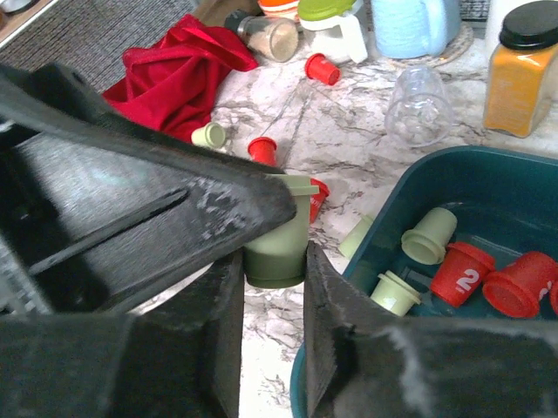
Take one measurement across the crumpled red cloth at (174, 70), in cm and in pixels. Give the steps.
True size ≈ 13.8 cm
Endpoints: (148, 47), (214, 105)
Apparent size = √((214 − 148)² + (105 − 47)²) = 88 px
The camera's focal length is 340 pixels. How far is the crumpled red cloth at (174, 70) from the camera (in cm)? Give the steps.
Distance = focal length × true size ÷ apparent size = 340 × 13.8 ÷ 88 = 53.3 cm
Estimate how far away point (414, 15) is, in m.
0.379
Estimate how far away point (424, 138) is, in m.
0.361
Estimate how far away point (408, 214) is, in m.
0.288
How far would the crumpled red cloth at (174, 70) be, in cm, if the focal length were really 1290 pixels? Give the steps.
Distance = focal length × true size ÷ apparent size = 1290 × 13.8 ÷ 88 = 202.3 cm
